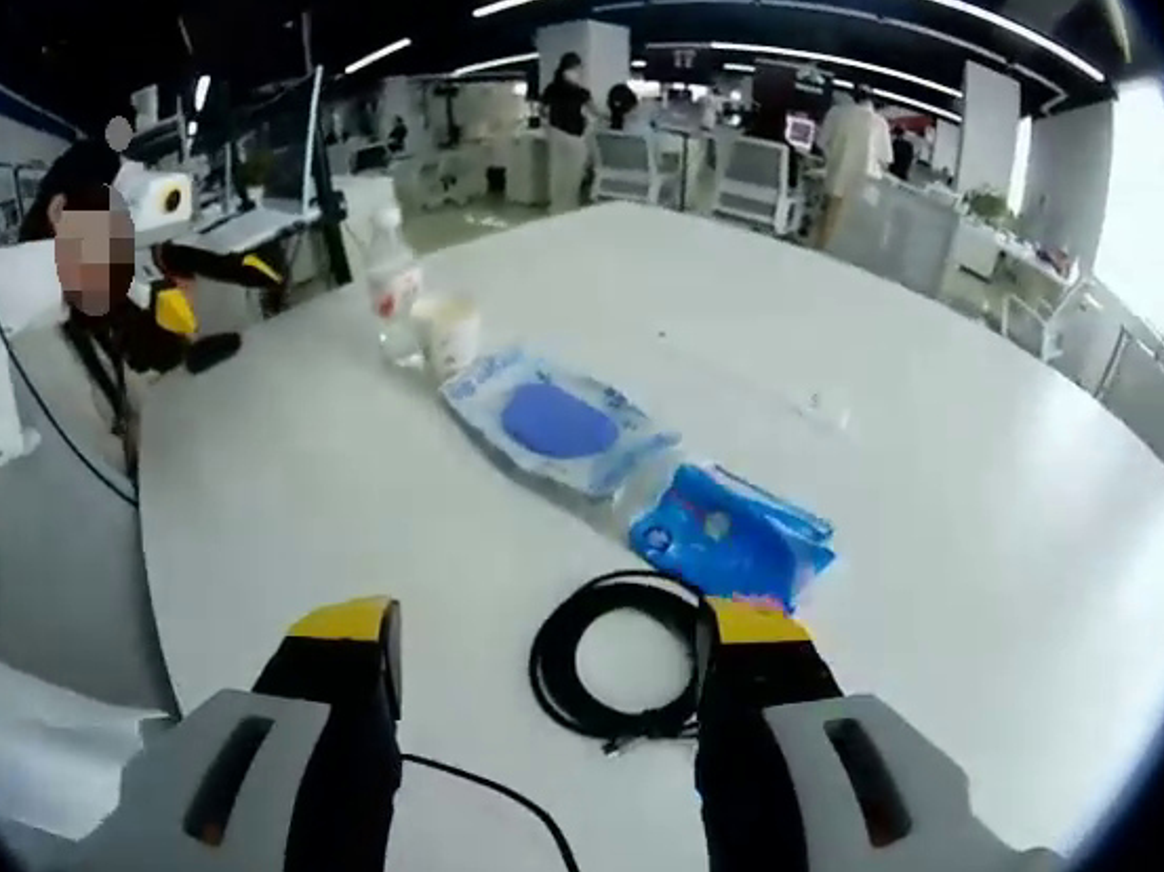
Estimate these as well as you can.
Query: Which of the cup near (445, 321) or the blue plastic packet near (716, 531) does not have the other one to its right, from the camera's view?
Result: the blue plastic packet
Query: Reading across the image the way English is read, which one comes earlier, the cup near (445, 321) or the blue plastic packet near (716, 531)?
Result: the cup
Query: Rebuilding this photo as paper cutout layers, should the white strip near (403, 43) be placed in front of the bottle near (394, 281)?
Result: no
Query: Counting pixel rows from the top of the image, which of the bottle near (394, 281) or the blue plastic packet near (716, 531) has the higher row index?
Result: the blue plastic packet
Query: If the bottle near (394, 281) and the white strip near (403, 43) swapped places, would the bottle near (394, 281) end up closer to the camera than it is now?
Result: no
